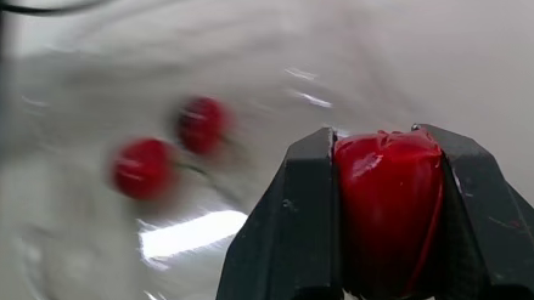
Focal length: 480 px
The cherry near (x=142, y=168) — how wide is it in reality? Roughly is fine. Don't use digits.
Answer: Three centimetres
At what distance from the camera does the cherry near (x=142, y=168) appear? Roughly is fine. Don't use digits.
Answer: Twenty-four centimetres
